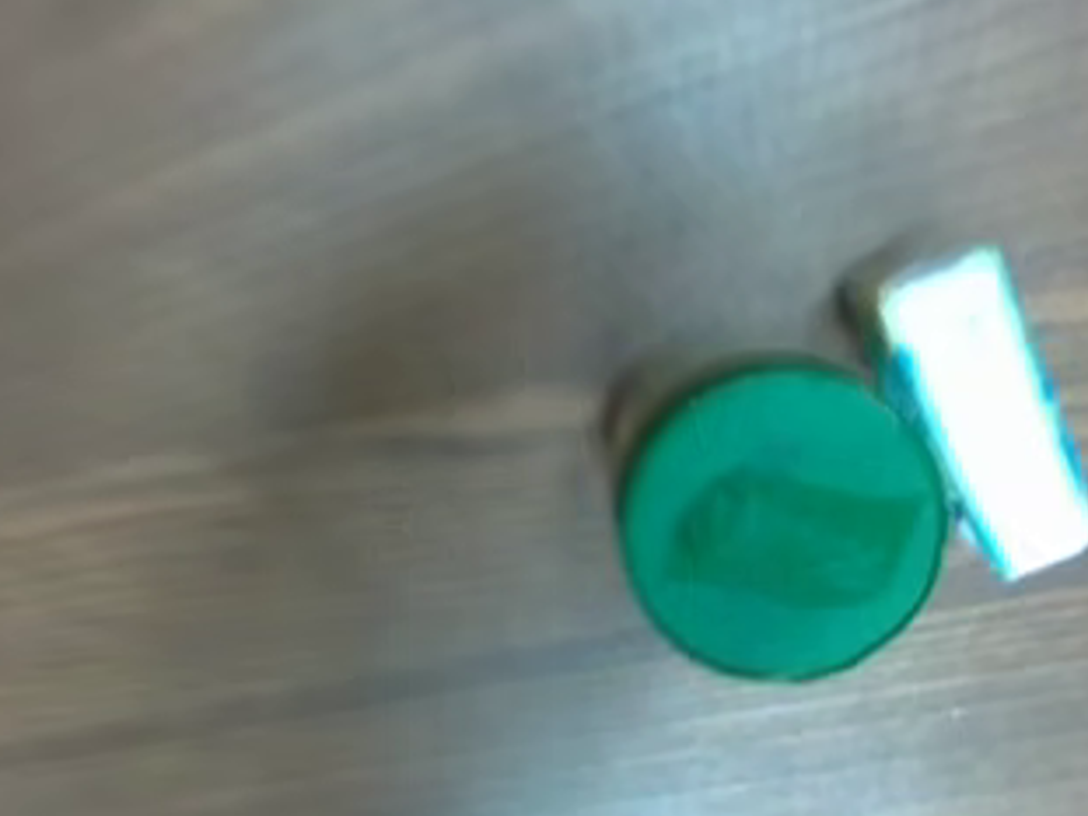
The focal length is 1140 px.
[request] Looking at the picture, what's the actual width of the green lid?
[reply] It measures about 7 cm.
